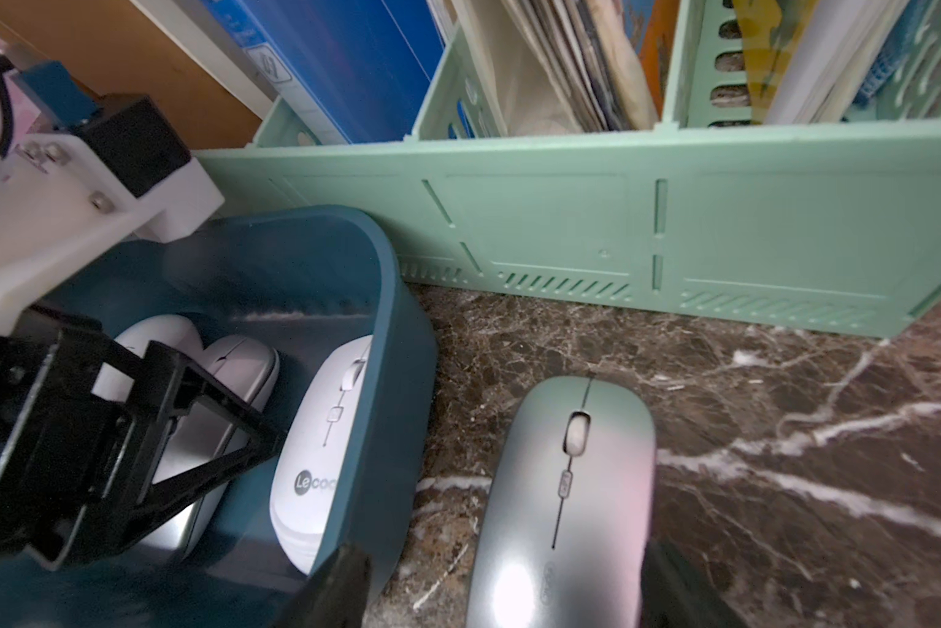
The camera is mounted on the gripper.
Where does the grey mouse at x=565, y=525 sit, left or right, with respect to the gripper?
right
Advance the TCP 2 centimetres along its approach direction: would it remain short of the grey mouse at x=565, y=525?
yep
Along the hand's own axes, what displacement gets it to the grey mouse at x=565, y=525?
2.2 centimetres right, 2.9 centimetres down and 3.5 centimetres forward
